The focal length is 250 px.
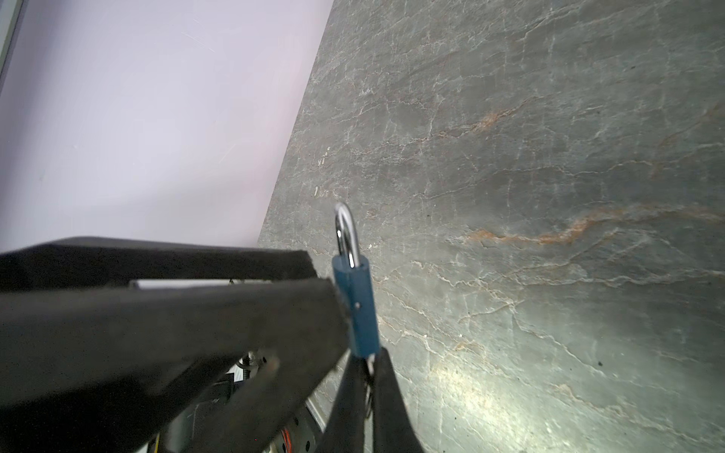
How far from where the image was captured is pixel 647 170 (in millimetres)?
155

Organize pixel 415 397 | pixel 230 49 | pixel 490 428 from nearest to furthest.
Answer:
pixel 490 428 → pixel 415 397 → pixel 230 49

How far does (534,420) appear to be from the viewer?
0.168 meters

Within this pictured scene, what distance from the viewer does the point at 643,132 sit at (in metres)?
0.160

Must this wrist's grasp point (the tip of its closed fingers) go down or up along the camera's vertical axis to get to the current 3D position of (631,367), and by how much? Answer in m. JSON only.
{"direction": "down", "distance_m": 0.029}

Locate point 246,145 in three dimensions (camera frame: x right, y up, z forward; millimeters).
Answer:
(-261, 146, 551)

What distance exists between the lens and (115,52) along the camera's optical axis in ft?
1.313

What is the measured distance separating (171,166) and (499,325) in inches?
22.61

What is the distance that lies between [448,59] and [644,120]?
0.183 metres

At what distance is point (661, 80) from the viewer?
0.159 metres

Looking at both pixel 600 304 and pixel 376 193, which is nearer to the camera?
pixel 600 304

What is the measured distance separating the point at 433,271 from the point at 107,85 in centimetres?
55.8

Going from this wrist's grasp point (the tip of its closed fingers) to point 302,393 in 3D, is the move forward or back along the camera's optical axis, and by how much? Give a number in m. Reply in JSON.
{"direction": "back", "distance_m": 0.042}

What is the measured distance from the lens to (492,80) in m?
0.240

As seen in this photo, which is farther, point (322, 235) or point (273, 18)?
point (273, 18)

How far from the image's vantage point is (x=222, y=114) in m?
0.510

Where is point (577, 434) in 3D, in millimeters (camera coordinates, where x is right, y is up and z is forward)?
(126, -122, 153)

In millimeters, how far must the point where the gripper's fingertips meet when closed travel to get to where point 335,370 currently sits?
246

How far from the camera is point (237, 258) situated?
0.290ft

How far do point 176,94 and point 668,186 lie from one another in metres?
0.634

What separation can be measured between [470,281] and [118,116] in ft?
1.890

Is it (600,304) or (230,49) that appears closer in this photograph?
(600,304)

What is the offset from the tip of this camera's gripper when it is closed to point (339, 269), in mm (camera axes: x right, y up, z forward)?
(-7, 35, -15)

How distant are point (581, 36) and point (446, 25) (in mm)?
146

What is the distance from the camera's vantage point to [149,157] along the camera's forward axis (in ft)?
1.496

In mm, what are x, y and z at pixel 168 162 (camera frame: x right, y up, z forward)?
(-370, 98, 474)

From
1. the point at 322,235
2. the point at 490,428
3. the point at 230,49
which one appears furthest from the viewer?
the point at 230,49
